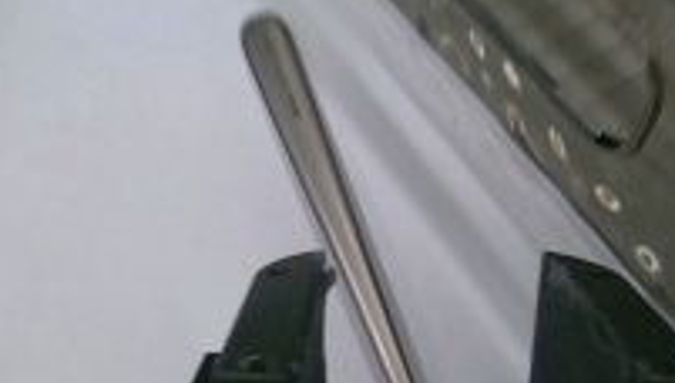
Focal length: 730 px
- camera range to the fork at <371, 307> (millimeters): 164
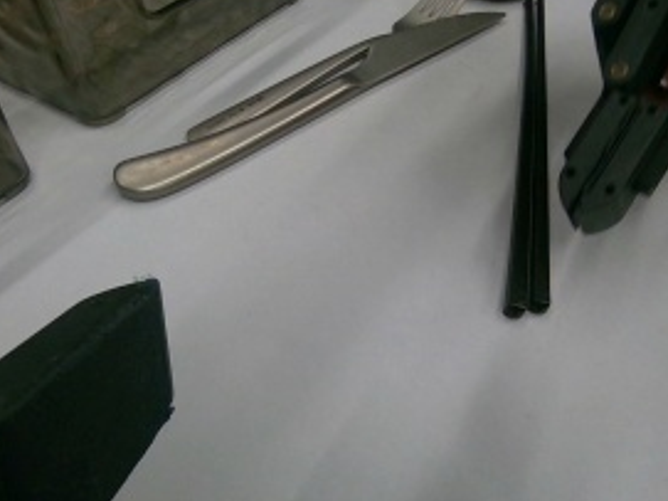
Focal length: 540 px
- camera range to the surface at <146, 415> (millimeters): 81
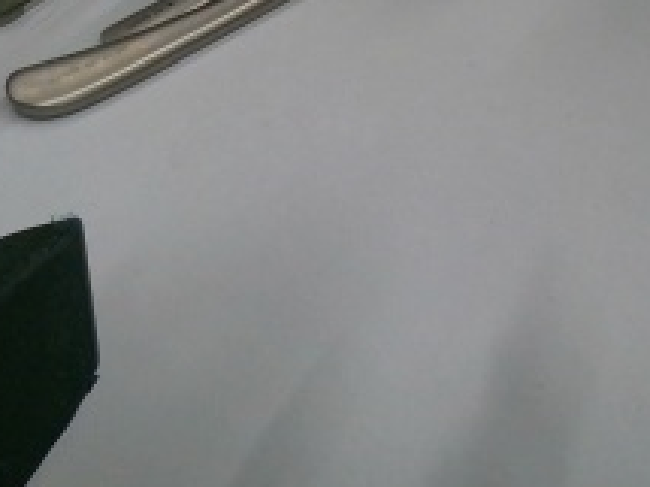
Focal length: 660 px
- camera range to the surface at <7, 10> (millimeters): 210
